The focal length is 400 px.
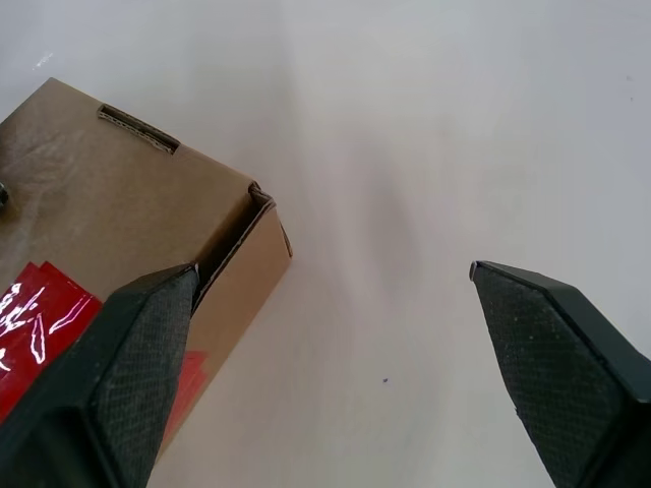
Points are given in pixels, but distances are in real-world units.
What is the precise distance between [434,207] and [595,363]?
11.0 cm

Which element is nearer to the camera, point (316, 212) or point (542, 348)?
point (542, 348)

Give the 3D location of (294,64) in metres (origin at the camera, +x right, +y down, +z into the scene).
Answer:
(-0.014, -0.094, 0.210)

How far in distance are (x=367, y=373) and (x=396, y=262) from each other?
0.04m

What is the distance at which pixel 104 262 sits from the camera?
0.370 feet

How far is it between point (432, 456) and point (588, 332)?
0.256 feet

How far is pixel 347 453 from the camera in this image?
0.13 metres

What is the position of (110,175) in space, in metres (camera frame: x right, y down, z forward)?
(-0.065, -0.021, 0.123)

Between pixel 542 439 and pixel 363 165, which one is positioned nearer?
pixel 542 439

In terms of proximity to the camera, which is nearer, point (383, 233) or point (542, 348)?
point (542, 348)

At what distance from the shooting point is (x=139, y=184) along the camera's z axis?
0.12m

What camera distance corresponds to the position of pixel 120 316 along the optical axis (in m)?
0.07

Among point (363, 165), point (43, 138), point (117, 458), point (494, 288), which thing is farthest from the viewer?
point (363, 165)

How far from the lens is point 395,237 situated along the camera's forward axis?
0.531 feet

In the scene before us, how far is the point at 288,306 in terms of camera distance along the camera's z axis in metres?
0.16

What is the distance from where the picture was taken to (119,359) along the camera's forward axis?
61mm

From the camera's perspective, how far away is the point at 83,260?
0.11 metres

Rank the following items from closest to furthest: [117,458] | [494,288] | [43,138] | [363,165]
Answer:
[117,458], [494,288], [43,138], [363,165]

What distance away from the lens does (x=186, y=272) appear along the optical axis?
0.10m

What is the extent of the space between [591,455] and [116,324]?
78mm

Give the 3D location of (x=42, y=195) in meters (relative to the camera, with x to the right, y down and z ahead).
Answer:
(-0.087, -0.015, 0.124)

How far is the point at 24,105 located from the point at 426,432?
0.17 metres

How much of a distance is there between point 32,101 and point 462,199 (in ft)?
0.54
